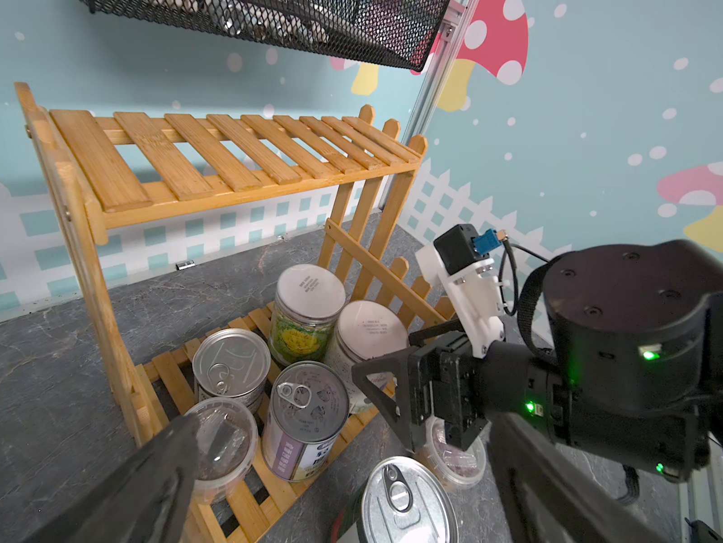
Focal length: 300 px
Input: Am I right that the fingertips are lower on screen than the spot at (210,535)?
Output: No.
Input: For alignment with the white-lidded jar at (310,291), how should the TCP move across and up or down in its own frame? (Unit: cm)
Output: Go 3.6 cm left and 10.4 cm down.
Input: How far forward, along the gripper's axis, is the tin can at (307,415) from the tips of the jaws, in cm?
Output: Roughly 12.2 cm.
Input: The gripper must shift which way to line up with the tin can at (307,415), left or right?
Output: Left.
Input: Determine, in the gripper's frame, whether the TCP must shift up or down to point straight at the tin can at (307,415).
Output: Move down.
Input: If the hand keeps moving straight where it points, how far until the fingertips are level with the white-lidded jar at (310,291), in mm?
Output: I'd say 247 mm.
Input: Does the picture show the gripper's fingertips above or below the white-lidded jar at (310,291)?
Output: In the picture, the gripper's fingertips are below the white-lidded jar at (310,291).
